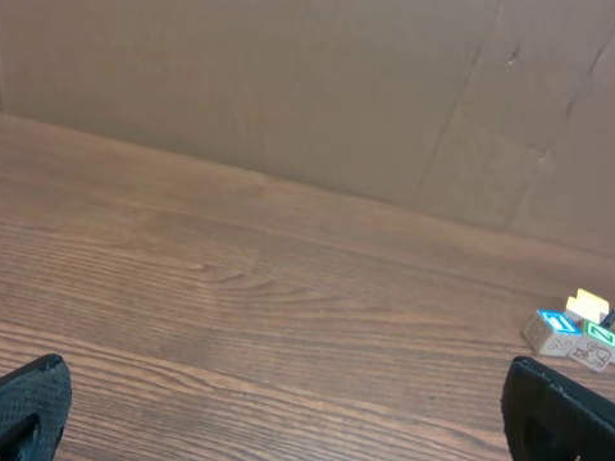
For point column 423, row 395 versus point column 162, row 56, the deeper object is point column 162, row 56.
For point column 609, row 364 versus point column 192, row 51, the deeper object is point column 192, row 51.
For point column 355, row 87 versus point column 429, row 288, the deeper object is point column 355, row 87.
Along the camera's viewing axis, point column 482, row 135 is 58.5 centimetres out.
